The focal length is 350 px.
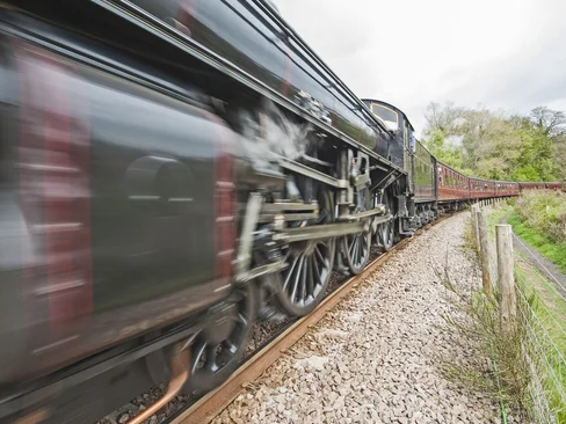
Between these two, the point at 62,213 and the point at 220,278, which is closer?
the point at 62,213

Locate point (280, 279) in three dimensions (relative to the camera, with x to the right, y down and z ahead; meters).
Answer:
(-0.03, 0.55, 2.90)

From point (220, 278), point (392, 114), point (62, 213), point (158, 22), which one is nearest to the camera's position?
point (62, 213)

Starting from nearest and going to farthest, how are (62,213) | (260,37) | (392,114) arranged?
1. (62,213)
2. (260,37)
3. (392,114)

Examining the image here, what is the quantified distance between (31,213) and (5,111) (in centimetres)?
26

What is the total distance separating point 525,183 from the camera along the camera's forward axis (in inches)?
1518

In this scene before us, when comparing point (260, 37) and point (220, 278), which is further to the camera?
point (260, 37)

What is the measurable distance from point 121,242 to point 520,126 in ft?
194

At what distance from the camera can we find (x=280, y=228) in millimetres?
2563

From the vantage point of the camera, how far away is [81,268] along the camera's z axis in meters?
0.98

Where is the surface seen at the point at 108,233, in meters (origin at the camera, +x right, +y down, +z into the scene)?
(-0.53, 0.07, 1.06)

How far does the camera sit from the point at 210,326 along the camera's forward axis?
184cm

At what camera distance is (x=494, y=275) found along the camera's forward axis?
3.80m

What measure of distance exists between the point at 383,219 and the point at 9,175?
18.9ft

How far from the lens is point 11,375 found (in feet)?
2.90

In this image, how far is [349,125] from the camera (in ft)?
14.4

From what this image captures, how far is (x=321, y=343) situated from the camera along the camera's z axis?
3014 millimetres

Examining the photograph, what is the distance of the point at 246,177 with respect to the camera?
2.04 metres

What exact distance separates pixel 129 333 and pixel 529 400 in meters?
2.42

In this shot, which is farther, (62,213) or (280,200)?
(280,200)

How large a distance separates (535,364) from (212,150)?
2.57m

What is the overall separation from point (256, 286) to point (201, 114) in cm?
136

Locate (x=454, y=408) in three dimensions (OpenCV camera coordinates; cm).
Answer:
(104, 120, 222)
